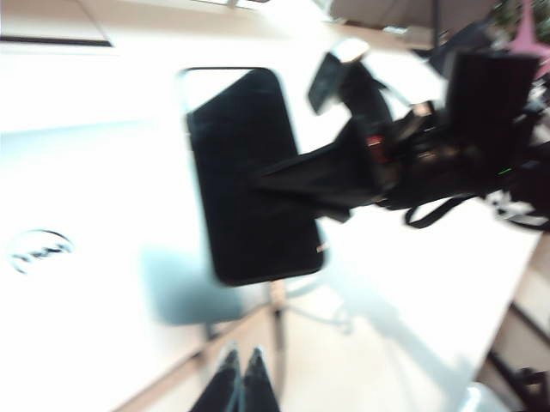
In this picture, how far from the camera is pixel column 382, row 394, in mm? -> 361
Between pixel column 218, row 196 and pixel column 468, row 303, what's the distance, in mm? -> 412
I want to know how far pixel column 305, row 268 is from the camera. Measure in mm. -> 257
I'd like the distance from the camera to pixel column 468, row 303. Measure in mm. -> 519
